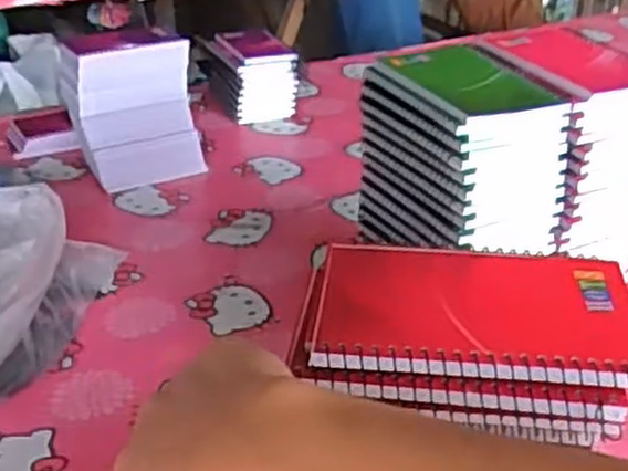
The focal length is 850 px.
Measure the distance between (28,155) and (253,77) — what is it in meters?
0.334

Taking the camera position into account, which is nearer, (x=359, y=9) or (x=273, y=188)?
(x=273, y=188)

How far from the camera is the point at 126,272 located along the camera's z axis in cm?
90.3

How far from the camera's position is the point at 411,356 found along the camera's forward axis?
12.55 inches

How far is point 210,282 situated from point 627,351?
2.003 feet

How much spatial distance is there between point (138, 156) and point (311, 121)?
0.299 meters

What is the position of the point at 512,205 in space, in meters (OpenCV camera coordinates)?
(0.136, -0.021, 0.575)

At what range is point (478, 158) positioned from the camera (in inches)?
21.22

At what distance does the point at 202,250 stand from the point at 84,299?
5.94 inches

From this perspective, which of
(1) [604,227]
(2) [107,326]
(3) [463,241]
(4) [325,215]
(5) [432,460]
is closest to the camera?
(5) [432,460]

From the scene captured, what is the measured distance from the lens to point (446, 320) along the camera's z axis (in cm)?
34.0

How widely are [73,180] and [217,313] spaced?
389mm

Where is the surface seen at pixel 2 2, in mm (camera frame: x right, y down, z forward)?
(-804, -602, 2225)

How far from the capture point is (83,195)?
3.522ft

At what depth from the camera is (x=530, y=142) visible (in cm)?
55.3

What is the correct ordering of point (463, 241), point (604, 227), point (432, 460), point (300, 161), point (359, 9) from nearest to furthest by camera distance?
point (432, 460), point (463, 241), point (604, 227), point (300, 161), point (359, 9)

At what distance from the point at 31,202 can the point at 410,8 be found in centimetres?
180.5

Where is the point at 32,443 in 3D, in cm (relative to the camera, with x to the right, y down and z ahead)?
(-22.3, 16.6, 68.3)

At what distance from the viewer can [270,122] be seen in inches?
49.71

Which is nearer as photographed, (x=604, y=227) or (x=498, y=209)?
(x=498, y=209)

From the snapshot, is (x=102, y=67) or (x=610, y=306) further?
(x=102, y=67)

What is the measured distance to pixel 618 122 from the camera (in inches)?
22.96

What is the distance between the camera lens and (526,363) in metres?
0.316
